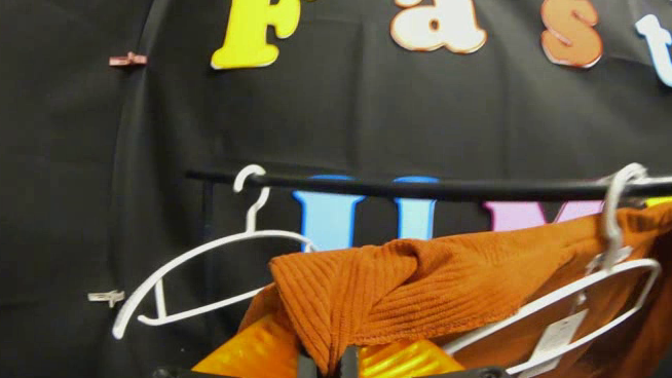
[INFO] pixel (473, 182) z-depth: 25 centimeters
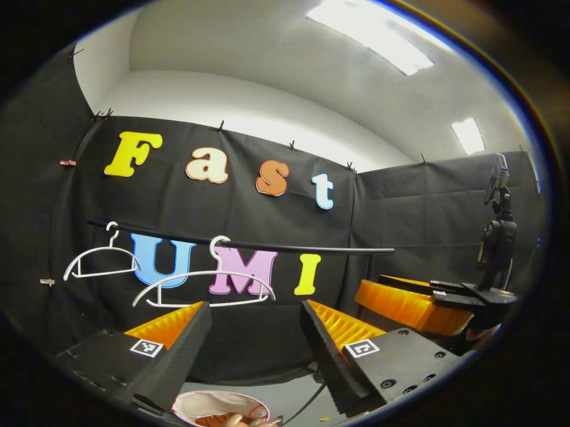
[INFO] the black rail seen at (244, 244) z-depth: 40 centimeters
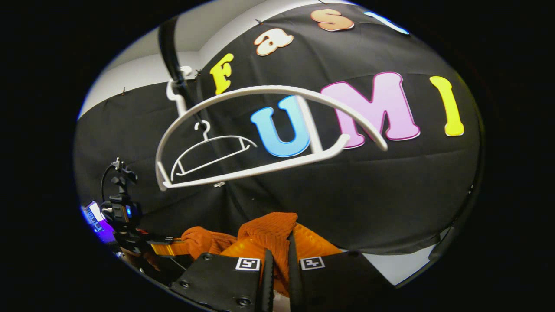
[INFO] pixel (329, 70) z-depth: 39 centimeters
